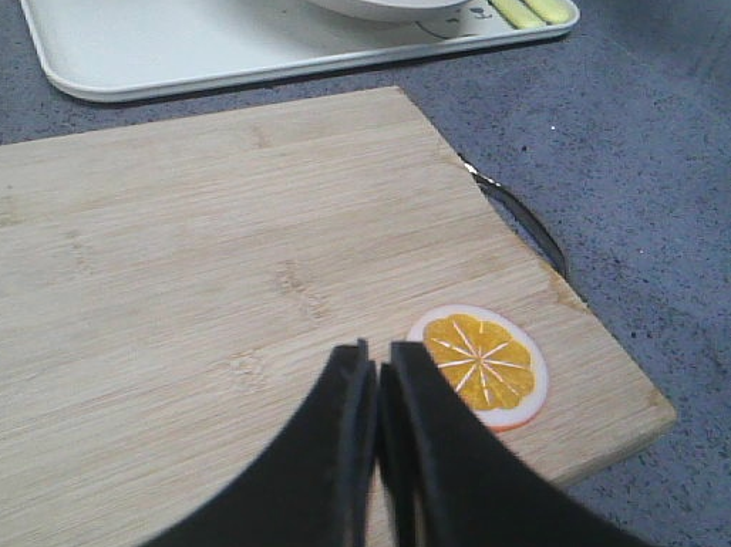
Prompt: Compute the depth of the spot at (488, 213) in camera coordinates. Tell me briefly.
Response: I'd say 0.35 m.

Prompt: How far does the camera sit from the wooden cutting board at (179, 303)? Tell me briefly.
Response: That's 0.28 m.

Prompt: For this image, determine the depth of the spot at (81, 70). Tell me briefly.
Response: 0.40 m, roughly.

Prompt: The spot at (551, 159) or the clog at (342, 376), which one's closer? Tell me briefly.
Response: I can't tell, because I don't see any clog.

